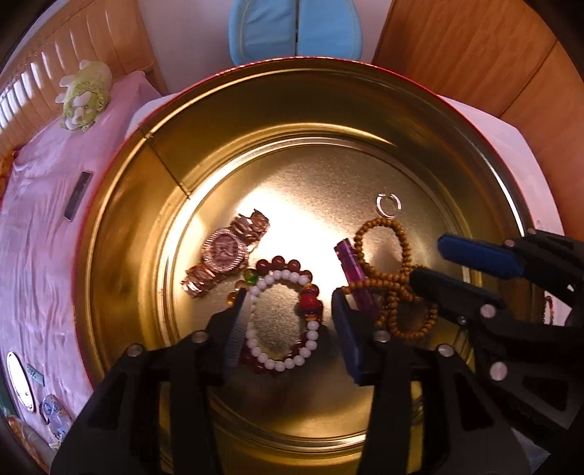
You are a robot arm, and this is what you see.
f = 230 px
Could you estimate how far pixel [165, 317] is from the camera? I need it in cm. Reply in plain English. The distance between the lens and pixel [165, 317] is 13.1 centimetres.
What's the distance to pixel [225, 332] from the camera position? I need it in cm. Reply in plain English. Pixel [225, 332] sits 8.4 centimetres from the camera.
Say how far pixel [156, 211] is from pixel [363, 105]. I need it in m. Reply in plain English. The distance from pixel [156, 211] to pixel [363, 105] is 0.173 metres.
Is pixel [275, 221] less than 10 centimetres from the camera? no
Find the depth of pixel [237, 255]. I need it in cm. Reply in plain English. The camera sees pixel [237, 255] at a depth of 14.2 centimetres.
